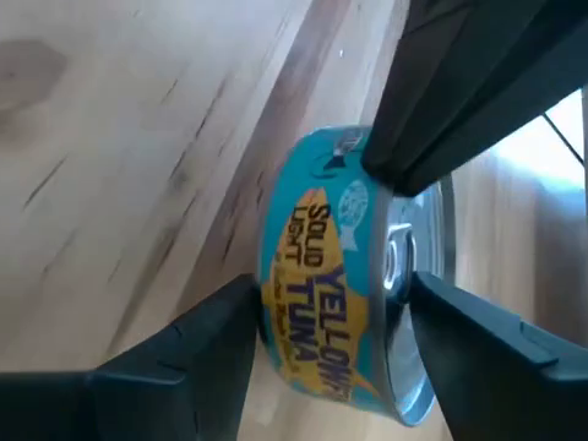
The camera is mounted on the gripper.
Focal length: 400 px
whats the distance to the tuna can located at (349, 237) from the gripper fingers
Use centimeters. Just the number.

2.9

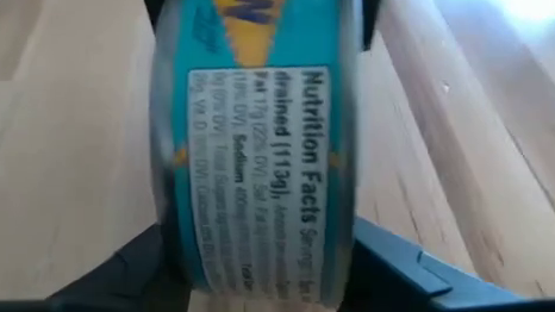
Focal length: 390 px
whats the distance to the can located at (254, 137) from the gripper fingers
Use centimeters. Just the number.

5.1

